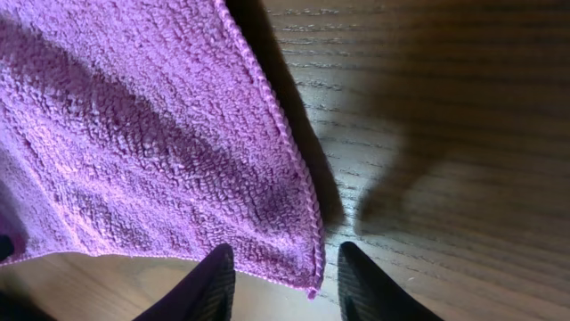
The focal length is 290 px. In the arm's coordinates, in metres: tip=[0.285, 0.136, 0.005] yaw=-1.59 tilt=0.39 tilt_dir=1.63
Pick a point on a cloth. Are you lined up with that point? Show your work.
Cloth: pixel (153, 168)
Where the gripper would land: (294, 241)
Error right in the picture ≈ -0.054 m
Error up in the picture ≈ 0.022 m
Picture right, in the arm's axes = (cos(yaw), sin(yaw)) = (cos(-1.59), sin(-1.59)) = (-0.019, -1.000)
Picture up, in the arm's axes = (-sin(yaw), cos(yaw)) = (1.000, -0.019)
Move = error right × picture right + error up × picture up = -0.054 × (-0.019, -1.000) + 0.022 × (1.000, -0.019) = (0.023, 0.054) m
Target = tip + move = (0.285, 0.136) + (0.023, 0.054) = (0.308, 0.190) m
Length of the move = √(0.023² + 0.054²) = 0.059 m
Lined up (within 0.02 m)? 0.059 ≥ 0.02, so no
